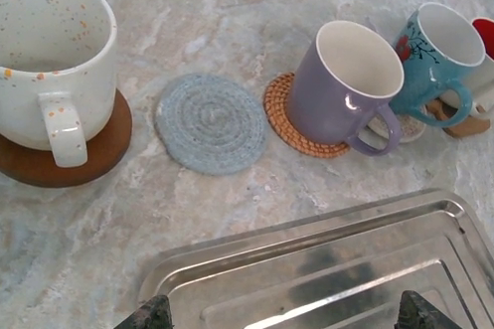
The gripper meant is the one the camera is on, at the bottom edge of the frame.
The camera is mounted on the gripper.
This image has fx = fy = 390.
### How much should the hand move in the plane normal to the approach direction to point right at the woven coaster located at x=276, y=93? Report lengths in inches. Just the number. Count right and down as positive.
[-0.2, 1.3]

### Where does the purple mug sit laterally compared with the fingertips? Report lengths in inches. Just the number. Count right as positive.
2.7

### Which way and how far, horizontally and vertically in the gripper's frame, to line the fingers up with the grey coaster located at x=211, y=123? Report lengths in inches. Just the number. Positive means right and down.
[-2.5, 1.8]

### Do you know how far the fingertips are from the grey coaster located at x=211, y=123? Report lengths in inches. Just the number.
11.0

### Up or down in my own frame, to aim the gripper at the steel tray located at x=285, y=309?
down

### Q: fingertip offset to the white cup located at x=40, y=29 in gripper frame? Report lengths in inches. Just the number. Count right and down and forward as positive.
[-6.8, -1.6, 8.8]

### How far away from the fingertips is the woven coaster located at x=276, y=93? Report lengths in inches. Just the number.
13.0

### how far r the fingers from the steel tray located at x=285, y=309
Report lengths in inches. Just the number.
8.7

